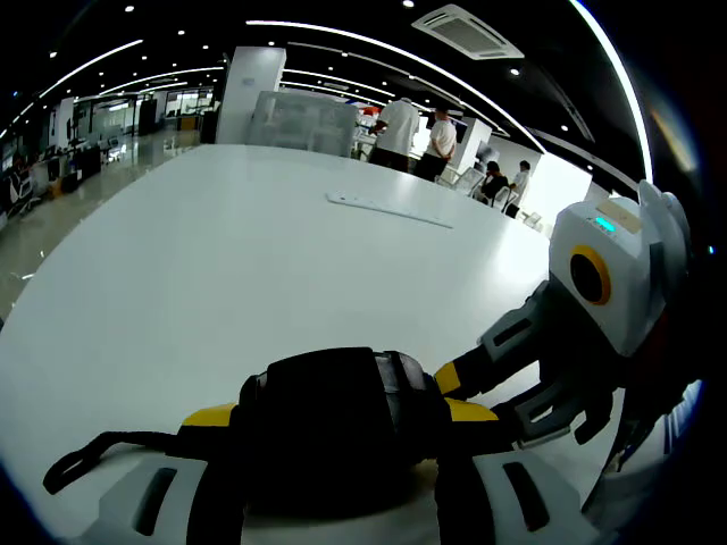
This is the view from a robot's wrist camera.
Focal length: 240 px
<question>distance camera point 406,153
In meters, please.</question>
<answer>around 2.624 metres</answer>
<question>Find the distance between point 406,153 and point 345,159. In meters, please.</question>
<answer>around 2.218 metres</answer>
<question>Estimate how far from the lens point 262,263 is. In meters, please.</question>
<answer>around 0.234 metres</answer>
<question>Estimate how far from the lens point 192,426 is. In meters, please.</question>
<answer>around 0.063 metres</answer>
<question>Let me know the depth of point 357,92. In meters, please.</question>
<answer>around 4.970 metres</answer>
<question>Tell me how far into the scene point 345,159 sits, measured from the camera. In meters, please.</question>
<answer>around 0.875 metres</answer>
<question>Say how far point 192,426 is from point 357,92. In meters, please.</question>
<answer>around 7.297 metres</answer>
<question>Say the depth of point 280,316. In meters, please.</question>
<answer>around 0.189 metres</answer>
